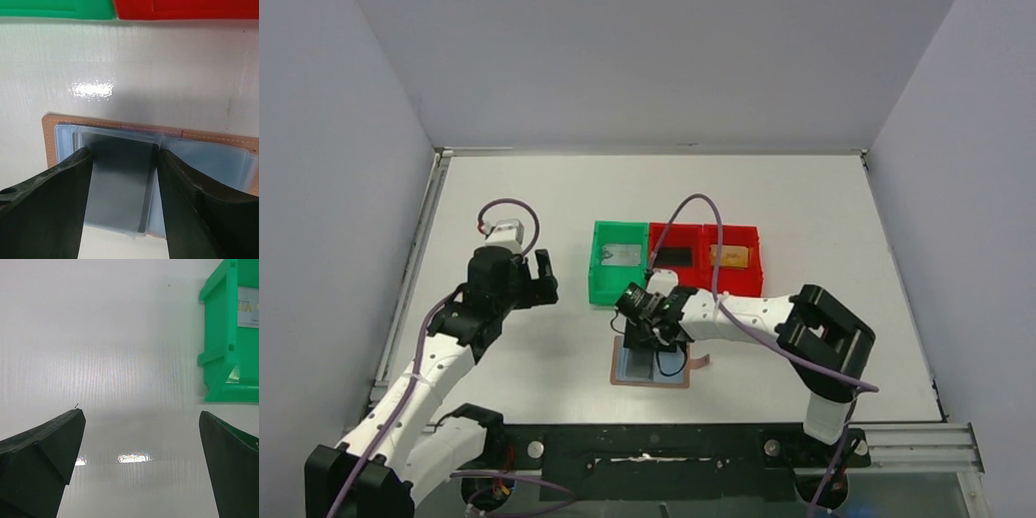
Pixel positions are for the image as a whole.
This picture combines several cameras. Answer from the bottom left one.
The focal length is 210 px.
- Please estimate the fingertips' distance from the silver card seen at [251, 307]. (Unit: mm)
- 257 mm in a straight line.
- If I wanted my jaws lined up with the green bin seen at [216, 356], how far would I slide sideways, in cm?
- 8.1 cm right.
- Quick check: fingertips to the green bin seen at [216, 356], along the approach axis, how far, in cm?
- Approximately 10.0 cm.
